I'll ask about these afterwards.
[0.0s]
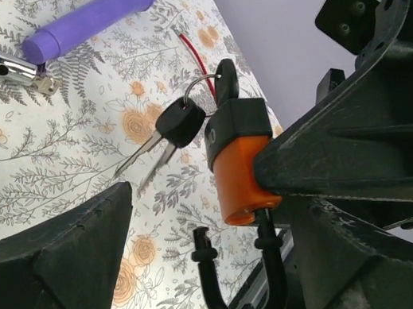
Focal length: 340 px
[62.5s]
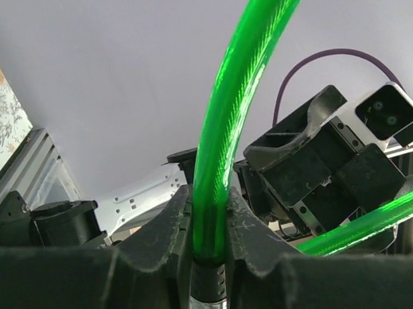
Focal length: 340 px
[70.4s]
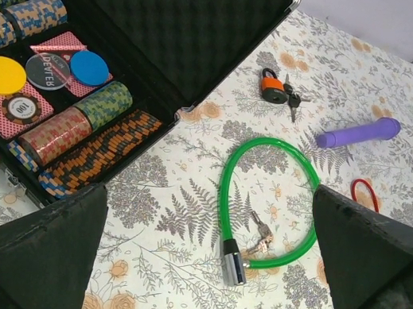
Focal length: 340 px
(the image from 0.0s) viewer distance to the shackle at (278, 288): 4.6 inches
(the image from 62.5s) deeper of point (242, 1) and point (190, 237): point (242, 1)
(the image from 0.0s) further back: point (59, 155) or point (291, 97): point (291, 97)
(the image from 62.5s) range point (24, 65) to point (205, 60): 14.2 inches
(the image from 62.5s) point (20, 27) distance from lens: 25.3 inches
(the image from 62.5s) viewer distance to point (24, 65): 26.7 inches
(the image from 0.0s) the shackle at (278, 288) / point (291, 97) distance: 24.9 inches
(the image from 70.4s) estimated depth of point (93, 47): 18.1 inches
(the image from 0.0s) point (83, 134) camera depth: 13.5 inches
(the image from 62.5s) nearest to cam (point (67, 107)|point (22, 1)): point (22, 1)
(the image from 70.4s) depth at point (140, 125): 16.9 inches
